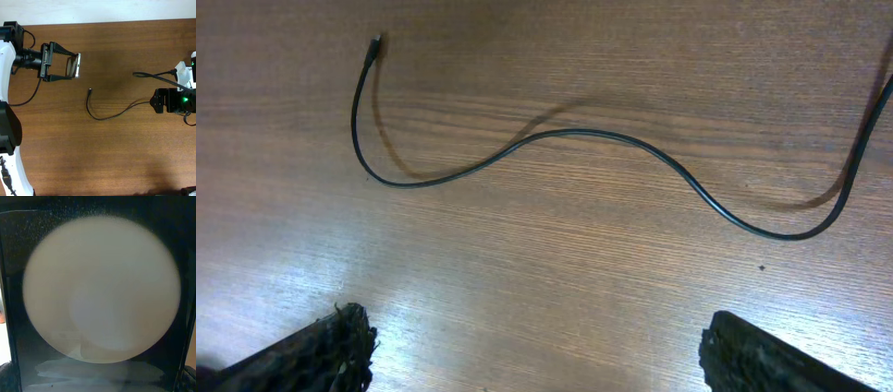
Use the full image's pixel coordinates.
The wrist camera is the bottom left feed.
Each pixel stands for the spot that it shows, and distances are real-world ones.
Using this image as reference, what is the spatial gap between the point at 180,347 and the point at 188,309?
17 millimetres

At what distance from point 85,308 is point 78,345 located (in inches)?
0.63

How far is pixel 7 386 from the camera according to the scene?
0.081 meters

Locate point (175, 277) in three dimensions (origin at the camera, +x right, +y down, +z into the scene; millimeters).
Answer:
(28, -6, 76)

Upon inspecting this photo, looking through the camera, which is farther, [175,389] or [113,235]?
[175,389]

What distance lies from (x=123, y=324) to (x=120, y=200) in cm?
4.3

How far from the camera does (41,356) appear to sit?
0.284ft

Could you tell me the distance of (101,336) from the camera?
0.270ft

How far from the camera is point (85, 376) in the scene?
0.089m

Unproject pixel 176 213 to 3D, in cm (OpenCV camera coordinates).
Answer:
(2.6, -2.6, 6.9)

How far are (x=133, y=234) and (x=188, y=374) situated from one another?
2.37 inches

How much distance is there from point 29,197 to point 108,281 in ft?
0.122

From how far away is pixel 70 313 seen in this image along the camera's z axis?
7.9 cm

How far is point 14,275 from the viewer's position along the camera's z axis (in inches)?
2.98

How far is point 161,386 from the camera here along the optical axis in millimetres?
92

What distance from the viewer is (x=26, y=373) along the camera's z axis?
0.292 ft

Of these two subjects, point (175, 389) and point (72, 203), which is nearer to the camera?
point (72, 203)

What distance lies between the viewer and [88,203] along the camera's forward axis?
6.8 centimetres

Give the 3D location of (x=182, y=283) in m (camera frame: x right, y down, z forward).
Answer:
(0.030, -0.004, 0.076)
